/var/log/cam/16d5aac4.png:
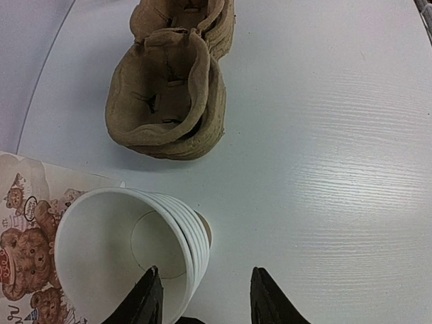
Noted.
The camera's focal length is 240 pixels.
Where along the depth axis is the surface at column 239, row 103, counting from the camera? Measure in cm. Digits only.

28.5

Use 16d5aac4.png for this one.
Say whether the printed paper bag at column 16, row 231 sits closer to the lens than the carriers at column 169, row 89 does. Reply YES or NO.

YES

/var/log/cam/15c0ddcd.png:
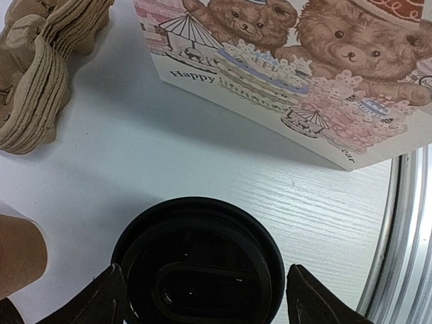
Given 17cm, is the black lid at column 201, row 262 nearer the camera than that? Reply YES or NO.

YES

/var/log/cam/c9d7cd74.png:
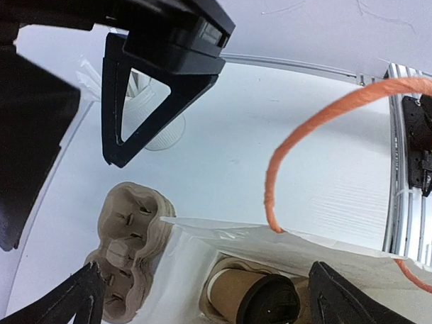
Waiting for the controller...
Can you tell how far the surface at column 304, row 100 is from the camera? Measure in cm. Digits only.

45.2

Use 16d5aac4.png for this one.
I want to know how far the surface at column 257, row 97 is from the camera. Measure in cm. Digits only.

28.3

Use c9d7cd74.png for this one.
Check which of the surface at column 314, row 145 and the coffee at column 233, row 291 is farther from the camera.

surface at column 314, row 145

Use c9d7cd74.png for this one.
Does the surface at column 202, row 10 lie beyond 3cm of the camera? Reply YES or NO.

YES

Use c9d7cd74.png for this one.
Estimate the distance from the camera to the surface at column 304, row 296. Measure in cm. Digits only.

27.9

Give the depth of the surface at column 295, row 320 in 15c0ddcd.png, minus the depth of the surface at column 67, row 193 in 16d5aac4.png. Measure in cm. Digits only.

-10.8

